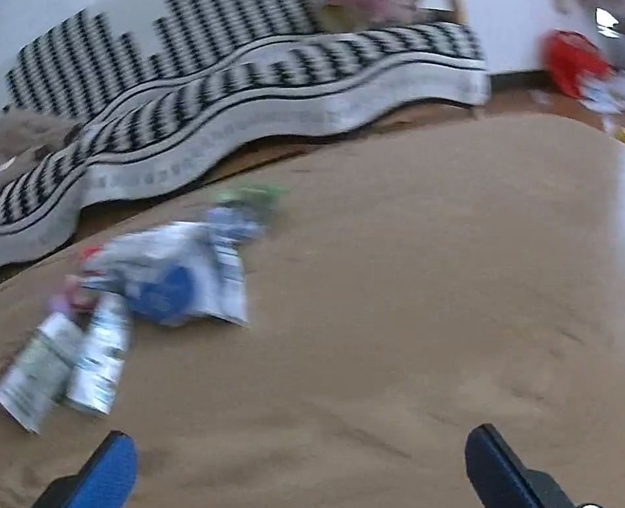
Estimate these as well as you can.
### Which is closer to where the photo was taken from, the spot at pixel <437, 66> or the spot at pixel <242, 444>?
the spot at pixel <242, 444>

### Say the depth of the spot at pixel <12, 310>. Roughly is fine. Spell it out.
forty-five centimetres

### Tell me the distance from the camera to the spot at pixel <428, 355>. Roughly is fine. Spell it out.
twenty-five centimetres

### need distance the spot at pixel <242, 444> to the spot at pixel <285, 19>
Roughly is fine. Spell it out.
one hundred forty-three centimetres

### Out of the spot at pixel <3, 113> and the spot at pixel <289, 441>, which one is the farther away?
the spot at pixel <3, 113>

